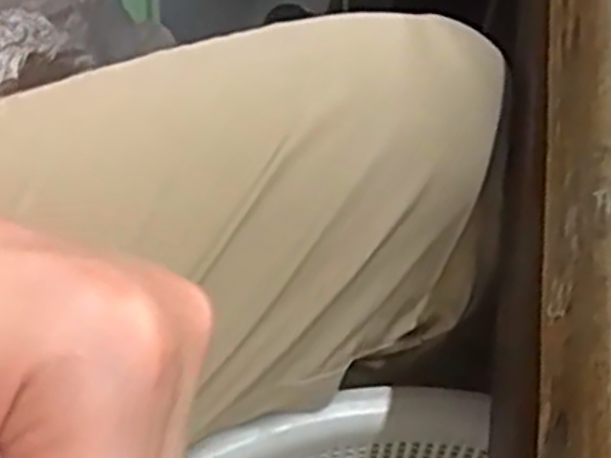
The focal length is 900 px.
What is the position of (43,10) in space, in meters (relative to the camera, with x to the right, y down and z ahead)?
(-0.164, -0.136, 0.562)

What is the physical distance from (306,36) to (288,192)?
0.217 ft

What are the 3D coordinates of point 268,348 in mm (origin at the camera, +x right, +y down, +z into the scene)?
(-13, 43, 327)

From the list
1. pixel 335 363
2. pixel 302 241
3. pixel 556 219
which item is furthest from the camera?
pixel 335 363

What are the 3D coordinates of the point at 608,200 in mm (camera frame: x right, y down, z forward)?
(76, -7, 224)

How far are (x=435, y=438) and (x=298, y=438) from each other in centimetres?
6.0

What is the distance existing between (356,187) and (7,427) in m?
0.187

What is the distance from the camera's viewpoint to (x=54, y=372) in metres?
0.128

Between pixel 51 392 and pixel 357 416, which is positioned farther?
pixel 357 416

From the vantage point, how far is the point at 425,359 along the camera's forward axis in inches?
15.78

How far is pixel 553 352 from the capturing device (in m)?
0.246

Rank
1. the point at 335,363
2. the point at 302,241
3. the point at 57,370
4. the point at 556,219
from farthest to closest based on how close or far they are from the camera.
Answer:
the point at 335,363, the point at 302,241, the point at 556,219, the point at 57,370

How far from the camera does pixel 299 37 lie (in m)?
0.341

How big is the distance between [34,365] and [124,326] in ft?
0.044

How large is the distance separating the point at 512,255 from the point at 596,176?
0.088m

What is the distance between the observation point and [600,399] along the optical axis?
0.655 ft

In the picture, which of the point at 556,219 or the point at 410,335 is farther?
the point at 410,335

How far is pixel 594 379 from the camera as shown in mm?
203

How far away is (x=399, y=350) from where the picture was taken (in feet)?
1.265

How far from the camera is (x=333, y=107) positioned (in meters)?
0.318

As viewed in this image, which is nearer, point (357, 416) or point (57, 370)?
point (57, 370)

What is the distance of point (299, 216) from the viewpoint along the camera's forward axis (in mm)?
308

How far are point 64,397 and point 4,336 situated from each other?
1.2 centimetres
